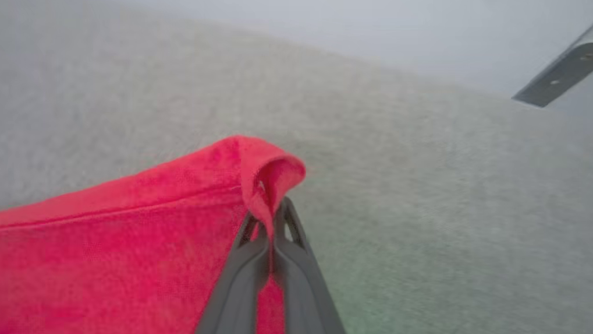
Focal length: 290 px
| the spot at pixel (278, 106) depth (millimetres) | 211 |
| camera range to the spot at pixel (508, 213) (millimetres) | 193 |
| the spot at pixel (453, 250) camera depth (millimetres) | 179 |
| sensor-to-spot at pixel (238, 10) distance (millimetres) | 366 |
